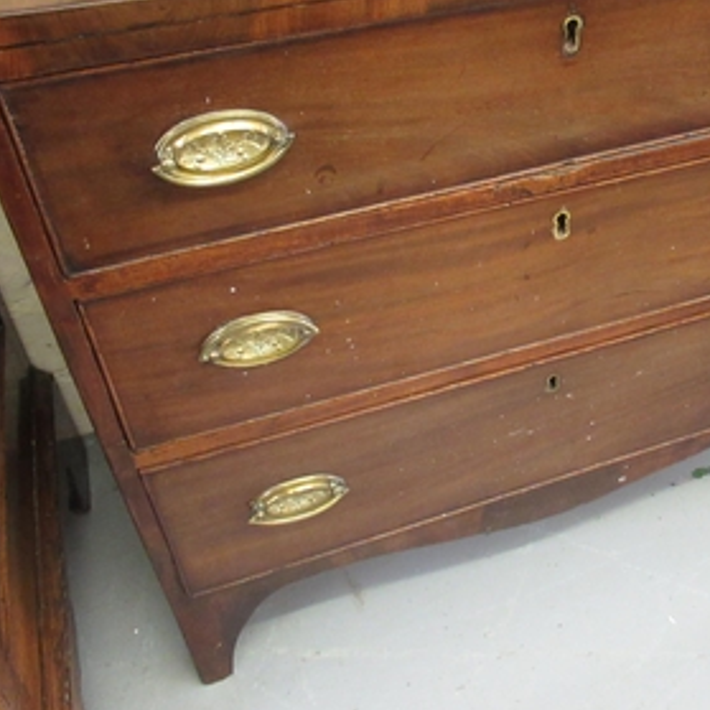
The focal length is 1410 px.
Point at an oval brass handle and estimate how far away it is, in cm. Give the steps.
Location: (220, 148)
Endpoints: (159, 161), (293, 136)
Size in pixels = √((293 − 159)² + (161 − 136)²) = 136 px
True size ≈ 10.4 cm
Depth = focal length × true size ÷ size in pixels = 1410 × 10.4 ÷ 136 = 107.8 cm
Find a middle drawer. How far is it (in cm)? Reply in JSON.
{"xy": [489, 283], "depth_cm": 126.5}
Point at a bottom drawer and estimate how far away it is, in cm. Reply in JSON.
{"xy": [497, 436], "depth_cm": 141.0}
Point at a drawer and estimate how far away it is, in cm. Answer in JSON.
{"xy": [459, 92], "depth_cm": 112.5}
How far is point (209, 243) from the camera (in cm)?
111.7
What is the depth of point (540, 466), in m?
1.47
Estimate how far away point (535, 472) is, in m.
1.47
